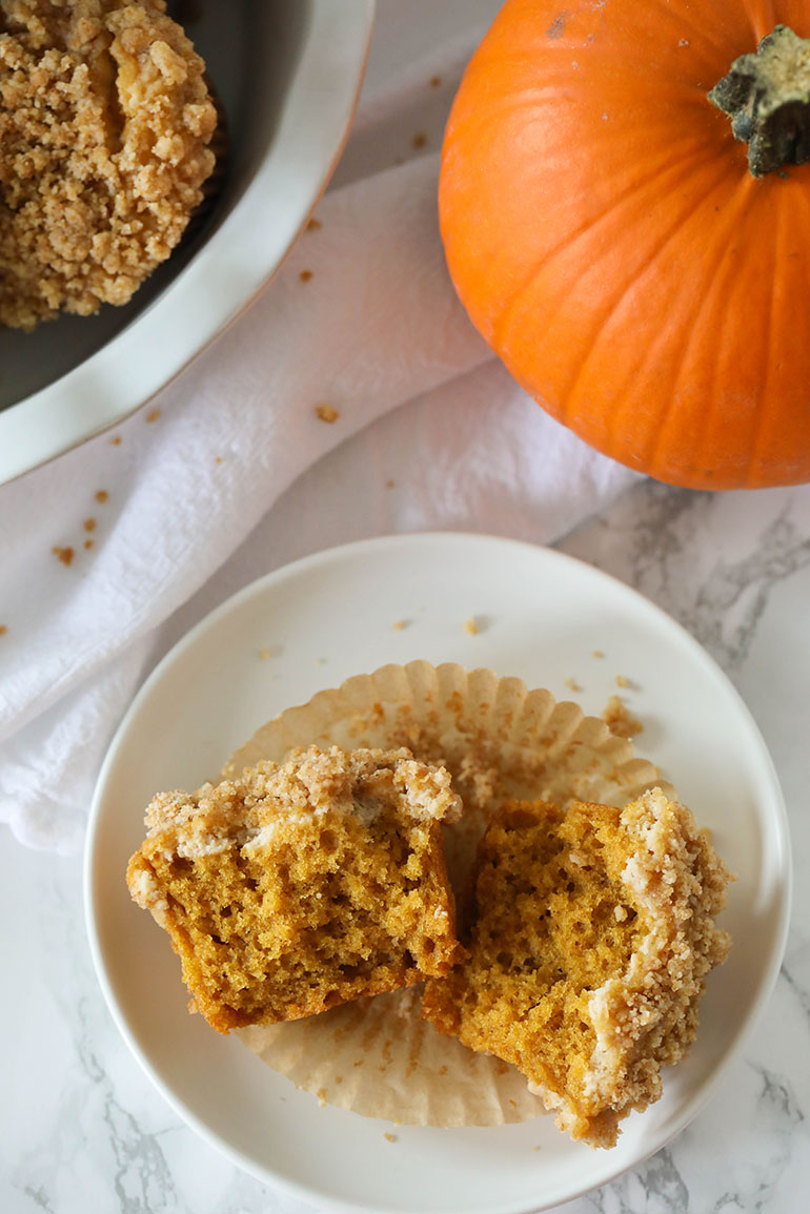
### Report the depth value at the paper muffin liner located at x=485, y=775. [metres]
0.415 metres.

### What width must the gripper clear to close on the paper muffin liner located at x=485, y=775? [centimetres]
It measures about 11.0 centimetres.

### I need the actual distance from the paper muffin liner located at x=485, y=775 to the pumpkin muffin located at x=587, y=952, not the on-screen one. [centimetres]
About 5.2 centimetres apart.

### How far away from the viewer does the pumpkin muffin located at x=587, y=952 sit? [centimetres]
Roughly 38.5 centimetres from the viewpoint.

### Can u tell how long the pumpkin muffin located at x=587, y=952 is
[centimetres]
That's around 7.5 centimetres.

